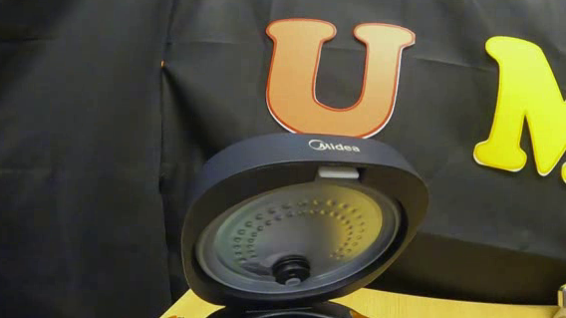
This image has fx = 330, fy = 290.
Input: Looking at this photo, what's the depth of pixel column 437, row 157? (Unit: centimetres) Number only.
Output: 55
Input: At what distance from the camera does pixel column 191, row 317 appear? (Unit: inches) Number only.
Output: 18
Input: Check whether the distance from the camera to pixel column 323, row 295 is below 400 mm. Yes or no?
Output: yes
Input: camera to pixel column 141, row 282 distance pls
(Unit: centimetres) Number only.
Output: 78
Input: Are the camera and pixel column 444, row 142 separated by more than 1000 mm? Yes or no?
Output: no
